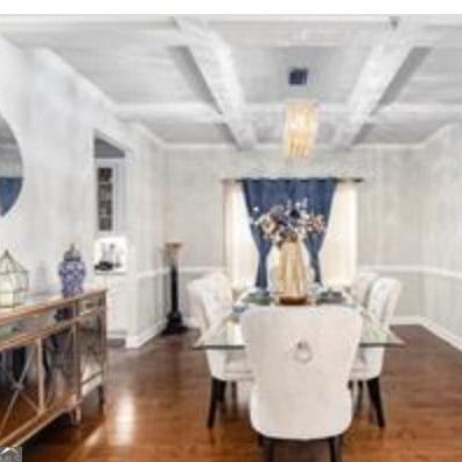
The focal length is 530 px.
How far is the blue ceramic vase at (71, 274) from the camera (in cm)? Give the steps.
Endpoints: (70, 245), (77, 294)
True span ≈ 32.6 cm
Span in the image = √((77 - 70)² + (294 - 245)²) = 49 px
Depth = focal length · true span / span in the image = 530 · 32.6 / 49 = 352.6 cm
